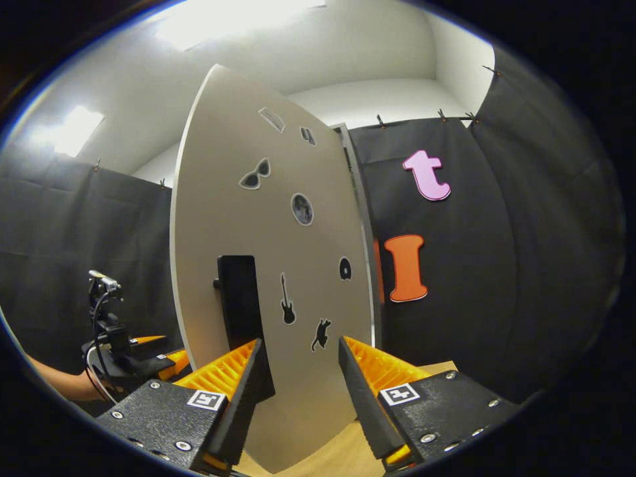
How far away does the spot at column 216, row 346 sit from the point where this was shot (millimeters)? 117 mm or so.
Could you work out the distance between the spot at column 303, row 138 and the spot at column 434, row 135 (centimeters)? Estimated: 69.1 cm.
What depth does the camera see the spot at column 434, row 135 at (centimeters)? Estimated at 66.1 cm.
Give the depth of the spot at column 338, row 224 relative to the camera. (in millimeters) Depth: 301 mm.
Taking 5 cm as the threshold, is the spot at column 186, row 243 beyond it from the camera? yes
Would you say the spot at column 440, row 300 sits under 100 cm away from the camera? yes
